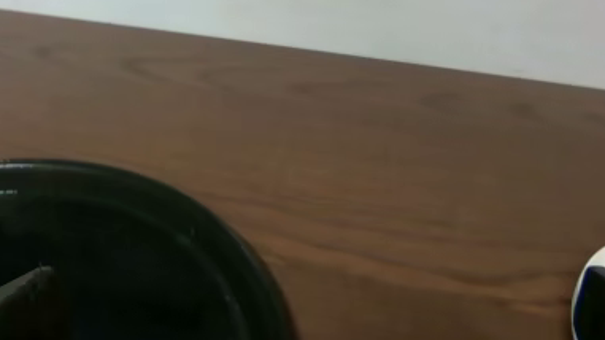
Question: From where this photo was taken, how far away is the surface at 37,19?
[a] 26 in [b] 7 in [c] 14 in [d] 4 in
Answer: [a] 26 in

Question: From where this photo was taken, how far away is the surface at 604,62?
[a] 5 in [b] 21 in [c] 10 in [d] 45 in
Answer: [b] 21 in

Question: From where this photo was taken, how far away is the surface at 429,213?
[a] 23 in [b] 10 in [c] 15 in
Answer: [c] 15 in

